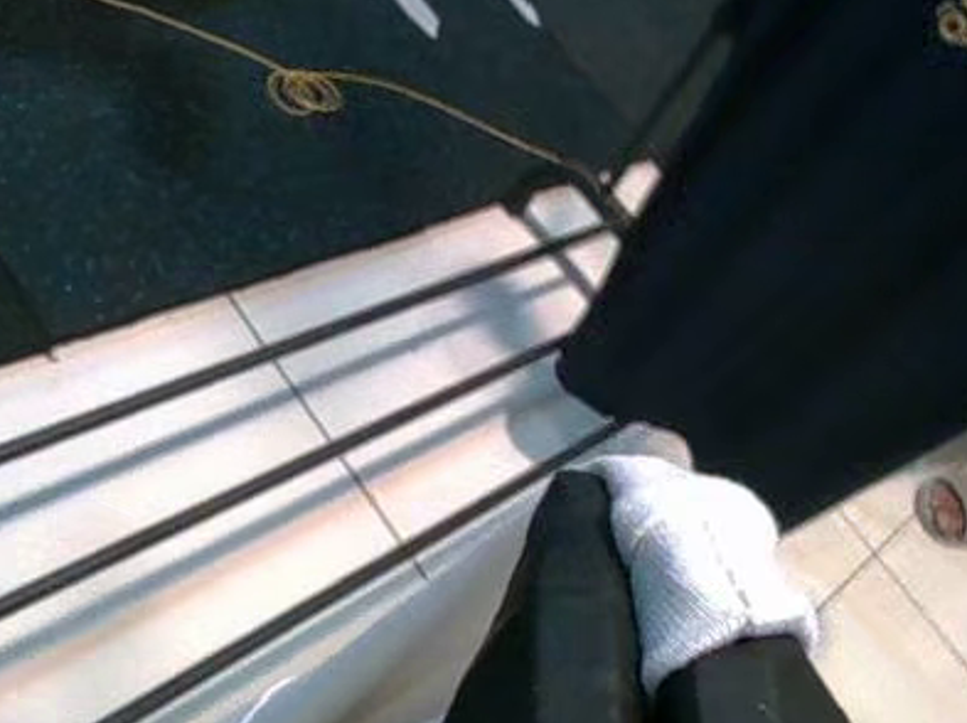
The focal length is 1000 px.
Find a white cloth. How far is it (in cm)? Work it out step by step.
Pixel: (695, 537)
Endpoints: (631, 574), (776, 534)
Apparent size = √((776 - 631)² + (574 - 534)²) = 150 px
True size ≈ 1.2 cm
Distance = focal length · true size / apparent size = 1000 · 1.2 / 150 = 8.0 cm
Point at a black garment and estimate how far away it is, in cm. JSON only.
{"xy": [788, 279], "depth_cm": 86.2}
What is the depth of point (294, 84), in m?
1.195
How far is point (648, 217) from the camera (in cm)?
94.4
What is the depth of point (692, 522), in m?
0.081
